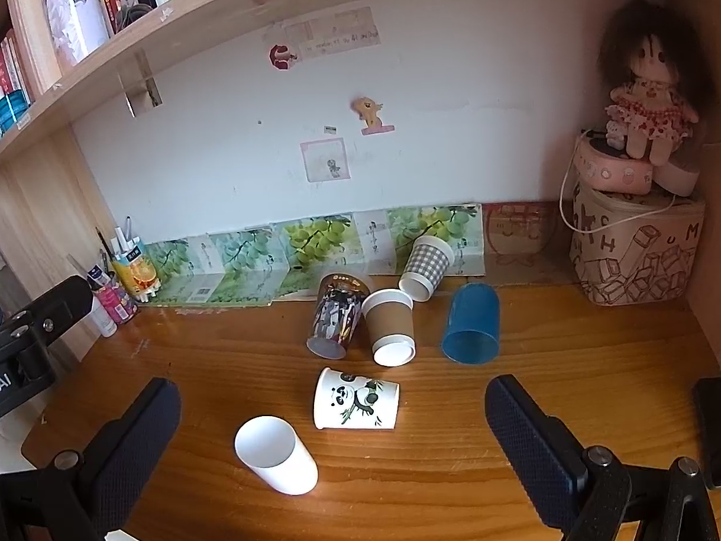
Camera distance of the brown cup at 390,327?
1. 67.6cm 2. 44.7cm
2. 44.7cm
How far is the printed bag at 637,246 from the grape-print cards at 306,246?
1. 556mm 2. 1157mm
1. 556mm
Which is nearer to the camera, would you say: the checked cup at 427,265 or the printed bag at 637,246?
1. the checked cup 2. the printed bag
2. the printed bag
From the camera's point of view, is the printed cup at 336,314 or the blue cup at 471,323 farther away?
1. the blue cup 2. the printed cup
2. the printed cup
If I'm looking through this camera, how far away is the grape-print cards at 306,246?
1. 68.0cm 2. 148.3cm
1. 68.0cm
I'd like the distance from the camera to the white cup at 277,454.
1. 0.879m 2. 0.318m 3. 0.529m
2. 0.318m
